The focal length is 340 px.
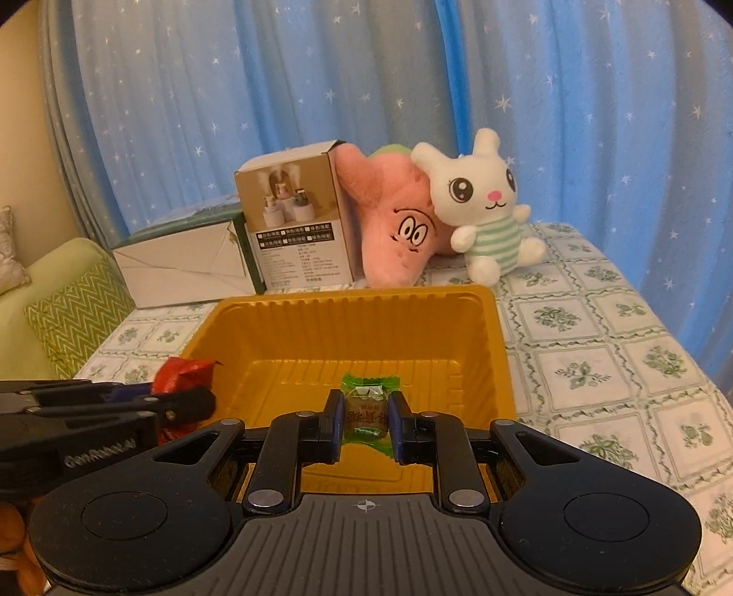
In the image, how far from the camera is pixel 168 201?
0.923 metres

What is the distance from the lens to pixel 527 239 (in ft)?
1.296

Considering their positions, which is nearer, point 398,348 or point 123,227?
point 398,348

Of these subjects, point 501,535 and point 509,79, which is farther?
point 509,79

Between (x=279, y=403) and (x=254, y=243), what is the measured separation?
251mm

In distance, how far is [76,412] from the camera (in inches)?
3.81

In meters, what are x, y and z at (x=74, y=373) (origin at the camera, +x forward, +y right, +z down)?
(0.838, -0.984, 0.190)

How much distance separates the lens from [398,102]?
49.7 cm

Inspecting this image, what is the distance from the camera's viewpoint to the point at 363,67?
0.527 meters

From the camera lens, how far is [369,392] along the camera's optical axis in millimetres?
138

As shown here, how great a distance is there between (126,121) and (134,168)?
0.585 ft

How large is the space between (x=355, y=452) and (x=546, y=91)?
588mm

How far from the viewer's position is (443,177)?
372 mm

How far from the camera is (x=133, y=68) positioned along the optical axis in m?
0.653

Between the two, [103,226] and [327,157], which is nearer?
[327,157]

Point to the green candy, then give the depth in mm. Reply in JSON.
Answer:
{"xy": [368, 408], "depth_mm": 132}

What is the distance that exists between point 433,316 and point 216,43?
0.808 meters

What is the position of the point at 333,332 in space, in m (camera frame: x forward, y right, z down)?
(0.325, -0.030, 0.015)
